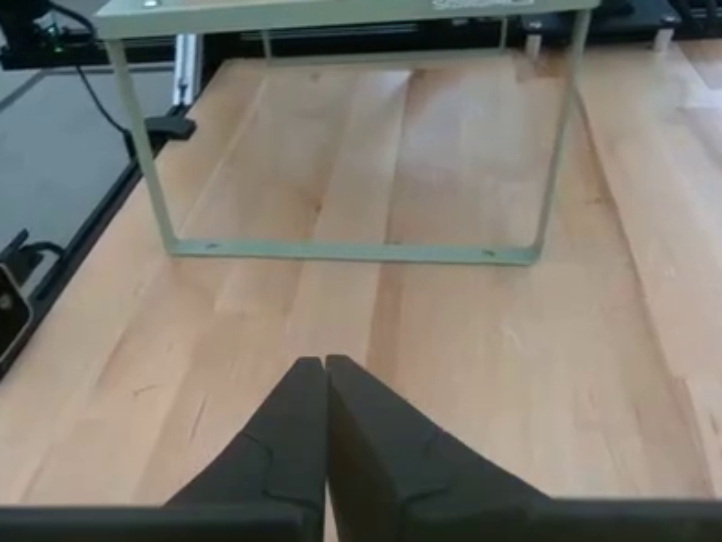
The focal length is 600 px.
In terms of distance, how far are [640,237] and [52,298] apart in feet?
1.174

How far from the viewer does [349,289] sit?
353 mm

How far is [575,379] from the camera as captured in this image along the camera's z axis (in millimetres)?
300

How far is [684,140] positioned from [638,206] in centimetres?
9.6

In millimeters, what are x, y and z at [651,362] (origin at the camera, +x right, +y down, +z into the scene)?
(136, 44, 307)

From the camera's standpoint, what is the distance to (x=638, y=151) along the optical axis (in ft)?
1.486

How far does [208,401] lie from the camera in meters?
0.291

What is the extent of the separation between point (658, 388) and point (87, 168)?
231.4 centimetres

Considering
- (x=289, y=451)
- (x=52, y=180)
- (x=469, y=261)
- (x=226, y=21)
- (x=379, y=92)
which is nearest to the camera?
(x=289, y=451)

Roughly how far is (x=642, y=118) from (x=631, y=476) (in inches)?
12.57

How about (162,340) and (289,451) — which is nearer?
(289,451)

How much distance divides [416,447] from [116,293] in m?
0.325

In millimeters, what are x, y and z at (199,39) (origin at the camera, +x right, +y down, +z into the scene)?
(-161, -229, 576)

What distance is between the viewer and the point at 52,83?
2930 millimetres

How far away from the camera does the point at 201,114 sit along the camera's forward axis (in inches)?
21.35

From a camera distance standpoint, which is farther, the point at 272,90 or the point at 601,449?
the point at 272,90

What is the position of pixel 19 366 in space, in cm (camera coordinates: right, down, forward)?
(-19.2, 5.4, 31.0)

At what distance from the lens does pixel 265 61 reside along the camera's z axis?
2.058 feet

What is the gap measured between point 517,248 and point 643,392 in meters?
0.110

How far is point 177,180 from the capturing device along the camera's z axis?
455 mm

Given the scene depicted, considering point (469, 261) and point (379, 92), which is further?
point (379, 92)

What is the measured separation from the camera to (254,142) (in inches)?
19.49

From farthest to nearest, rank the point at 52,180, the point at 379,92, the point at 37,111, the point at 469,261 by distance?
1. the point at 37,111
2. the point at 52,180
3. the point at 379,92
4. the point at 469,261
